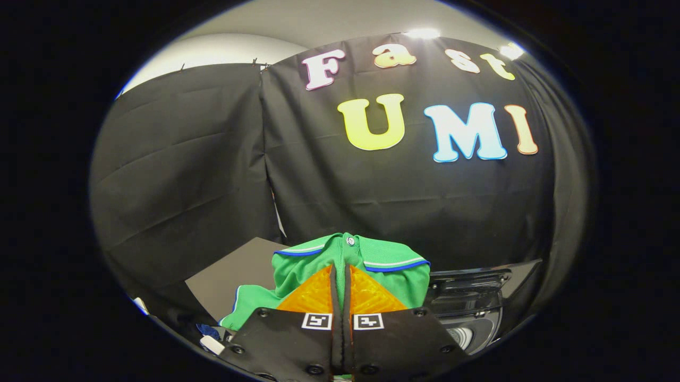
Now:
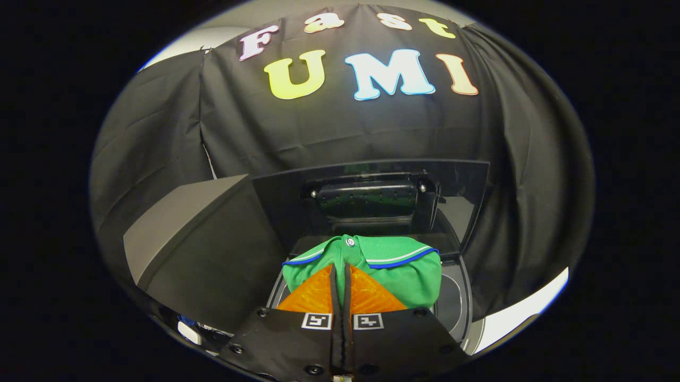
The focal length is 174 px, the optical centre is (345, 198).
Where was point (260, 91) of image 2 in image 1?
[335, 134]
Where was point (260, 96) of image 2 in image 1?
[335, 140]
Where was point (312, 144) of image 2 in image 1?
[388, 201]
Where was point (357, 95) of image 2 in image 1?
[436, 156]
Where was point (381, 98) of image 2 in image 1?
[458, 162]
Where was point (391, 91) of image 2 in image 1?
[468, 155]
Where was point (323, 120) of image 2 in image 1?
[402, 179]
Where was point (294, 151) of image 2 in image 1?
[368, 206]
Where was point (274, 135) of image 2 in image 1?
[349, 186]
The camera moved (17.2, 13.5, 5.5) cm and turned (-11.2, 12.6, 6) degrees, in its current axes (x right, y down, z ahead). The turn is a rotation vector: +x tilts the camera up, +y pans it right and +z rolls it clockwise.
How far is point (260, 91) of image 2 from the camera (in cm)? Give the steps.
In image 1: (335, 134)
Lens distortion: too large to triangulate
Depth by eye ≈ 65.2 cm
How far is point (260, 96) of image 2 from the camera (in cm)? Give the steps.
In image 1: (335, 140)
Lens distortion: too large to triangulate
Depth by eye ≈ 66.5 cm
